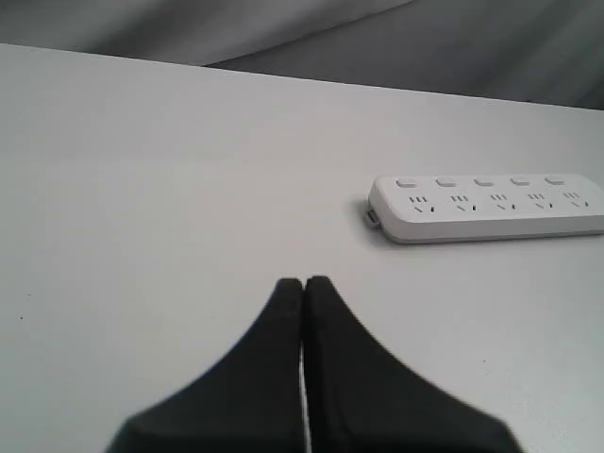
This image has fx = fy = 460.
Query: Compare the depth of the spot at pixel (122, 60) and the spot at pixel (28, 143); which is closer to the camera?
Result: Between the spot at pixel (122, 60) and the spot at pixel (28, 143), the one closer to the camera is the spot at pixel (28, 143).
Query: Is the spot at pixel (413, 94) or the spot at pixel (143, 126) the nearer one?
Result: The spot at pixel (413, 94) and the spot at pixel (143, 126) differ in depth, and the closer of them is the spot at pixel (143, 126).
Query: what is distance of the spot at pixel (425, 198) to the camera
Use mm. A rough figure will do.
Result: The depth of the spot at pixel (425, 198) is 408 mm.
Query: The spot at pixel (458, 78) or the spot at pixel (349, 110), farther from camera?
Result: Measured from the camera, the farther of the spot at pixel (458, 78) and the spot at pixel (349, 110) is the spot at pixel (458, 78).
